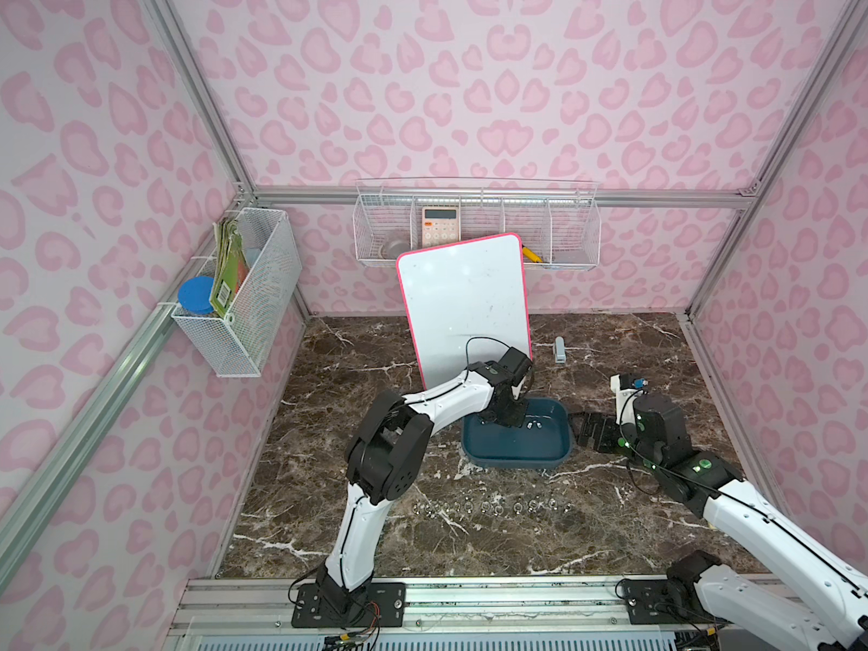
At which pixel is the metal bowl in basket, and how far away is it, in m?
(389, 250), 0.947 m
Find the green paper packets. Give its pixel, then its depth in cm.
(237, 273), 74.7 cm
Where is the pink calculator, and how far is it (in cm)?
(440, 224), 96.1 cm
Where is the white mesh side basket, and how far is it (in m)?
(240, 343), 0.742 m
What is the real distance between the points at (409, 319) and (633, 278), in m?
0.679
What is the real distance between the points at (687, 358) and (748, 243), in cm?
32.8
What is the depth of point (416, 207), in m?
0.973
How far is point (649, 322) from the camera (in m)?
1.204
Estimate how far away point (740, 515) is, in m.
0.506
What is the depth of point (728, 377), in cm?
112.2
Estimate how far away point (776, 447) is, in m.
0.949
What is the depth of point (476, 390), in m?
0.676
